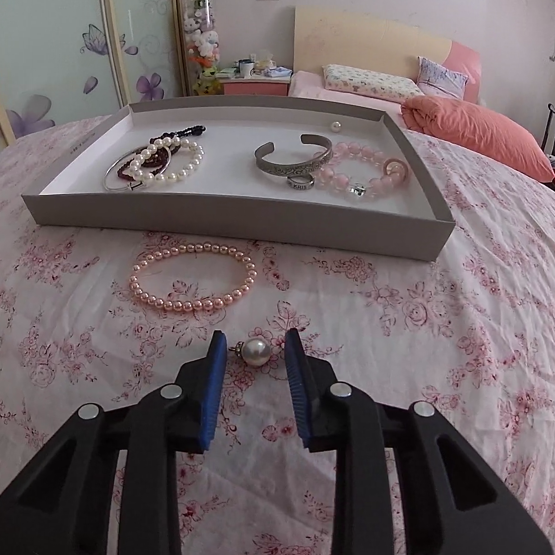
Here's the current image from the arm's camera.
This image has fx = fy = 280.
**Question:** Subtracting the camera distance of the pearl earring seen at (254, 350) from that of the loose pearl seen at (335, 126), is the result negative or positive?
**Answer:** positive

**Question:** After exchanging the positions of the pearl earring seen at (254, 350) and the loose pearl seen at (335, 126), would the camera see the loose pearl seen at (335, 126) as the nearer of the two?
**Answer:** yes

